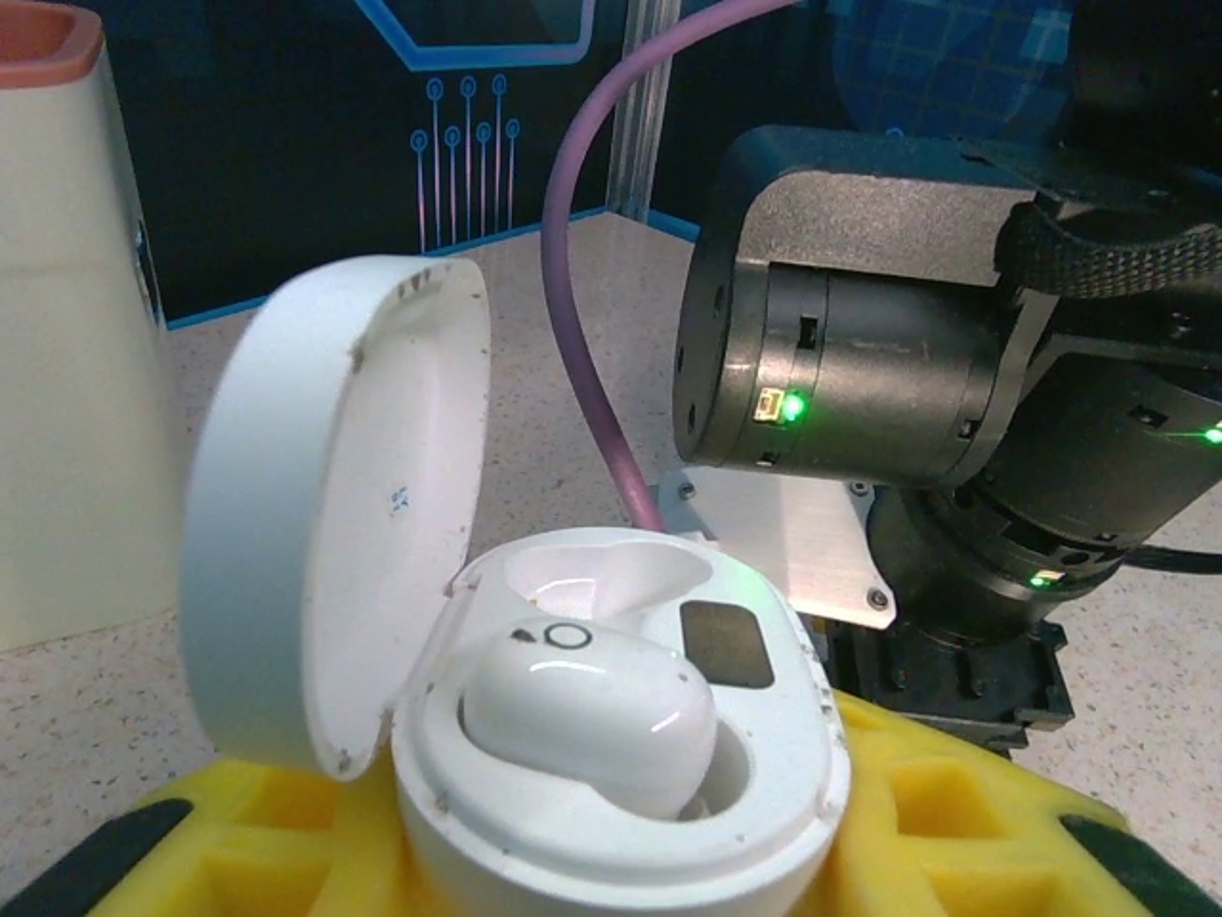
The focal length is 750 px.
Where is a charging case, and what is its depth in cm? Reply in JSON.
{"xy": [337, 619], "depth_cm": 6.7}
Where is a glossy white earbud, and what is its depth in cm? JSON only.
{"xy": [569, 698], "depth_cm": 5.6}
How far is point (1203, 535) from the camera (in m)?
0.438
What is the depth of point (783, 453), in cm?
14.7
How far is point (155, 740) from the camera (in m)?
0.258
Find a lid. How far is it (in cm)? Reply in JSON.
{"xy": [281, 650], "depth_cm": 4.8}
